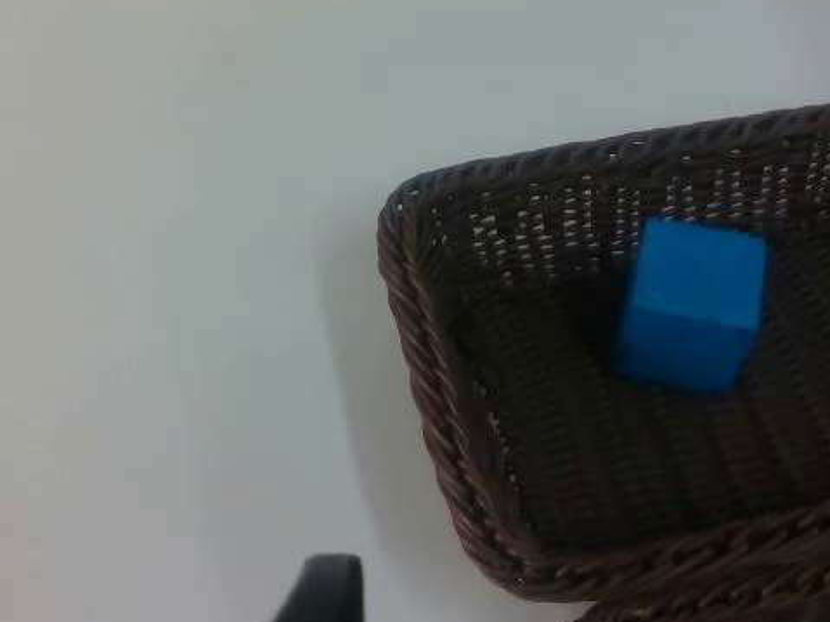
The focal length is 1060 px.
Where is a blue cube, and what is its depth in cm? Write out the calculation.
Position in the image: (693, 302)
Edges: (677, 387), (709, 227)
Size in pixels = sqrt((709 - 677)^2 + (387 - 227)^2) = 163 px
Real size: about 6.9 cm
Depth = focal length * real size / size in pixels = 1060 * 6.9 / 163 = 44.9 cm
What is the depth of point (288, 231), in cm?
52.2
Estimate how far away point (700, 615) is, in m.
0.367
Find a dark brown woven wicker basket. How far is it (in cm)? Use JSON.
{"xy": [593, 484], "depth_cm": 44.0}
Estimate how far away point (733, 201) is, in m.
0.491
